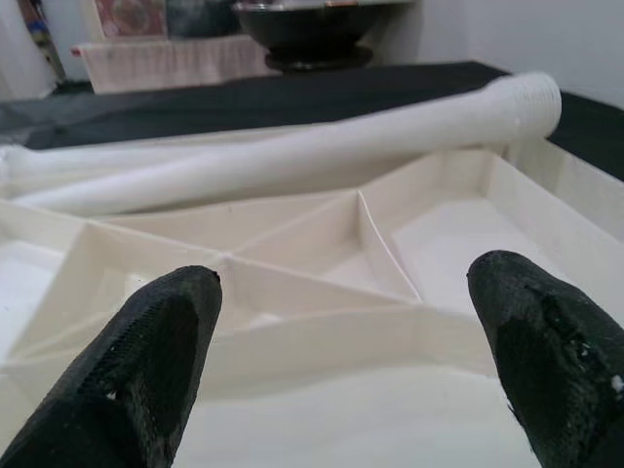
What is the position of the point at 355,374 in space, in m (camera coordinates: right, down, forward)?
(0.019, 0.062, 0.176)

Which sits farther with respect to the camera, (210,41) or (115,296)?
(210,41)

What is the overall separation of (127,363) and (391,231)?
0.730ft

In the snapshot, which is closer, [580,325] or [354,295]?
[580,325]

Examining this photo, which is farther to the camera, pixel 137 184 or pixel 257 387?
pixel 137 184

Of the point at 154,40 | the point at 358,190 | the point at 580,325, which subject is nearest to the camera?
the point at 580,325

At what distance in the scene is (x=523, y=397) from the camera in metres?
0.076

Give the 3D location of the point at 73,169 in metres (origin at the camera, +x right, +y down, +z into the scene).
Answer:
(-0.181, -0.048, 0.303)

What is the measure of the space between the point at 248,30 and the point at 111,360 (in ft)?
3.222

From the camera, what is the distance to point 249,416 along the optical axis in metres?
0.162

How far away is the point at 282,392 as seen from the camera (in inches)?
6.73

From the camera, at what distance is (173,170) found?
0.287 meters

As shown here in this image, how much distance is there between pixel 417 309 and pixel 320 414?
0.196ft

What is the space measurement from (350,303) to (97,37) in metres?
1.203

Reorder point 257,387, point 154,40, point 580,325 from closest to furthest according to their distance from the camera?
point 580,325
point 257,387
point 154,40

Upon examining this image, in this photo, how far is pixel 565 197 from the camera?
27.1 centimetres

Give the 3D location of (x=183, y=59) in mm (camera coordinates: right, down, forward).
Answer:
(-354, -476, 1098)

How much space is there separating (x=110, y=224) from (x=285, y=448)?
0.559 ft

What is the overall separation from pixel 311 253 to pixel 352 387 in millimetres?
91

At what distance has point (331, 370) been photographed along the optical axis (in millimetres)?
176

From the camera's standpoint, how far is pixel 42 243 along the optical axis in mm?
275

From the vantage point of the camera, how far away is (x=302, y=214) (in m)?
0.262

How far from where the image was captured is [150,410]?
6.6 cm
